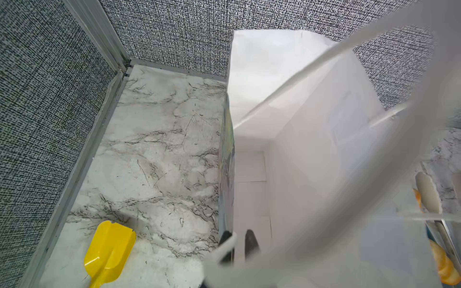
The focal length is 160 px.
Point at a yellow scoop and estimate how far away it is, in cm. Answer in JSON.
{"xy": [114, 238], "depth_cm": 28.2}
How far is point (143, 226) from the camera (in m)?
0.31
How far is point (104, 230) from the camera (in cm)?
28.0
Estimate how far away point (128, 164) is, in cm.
34.4
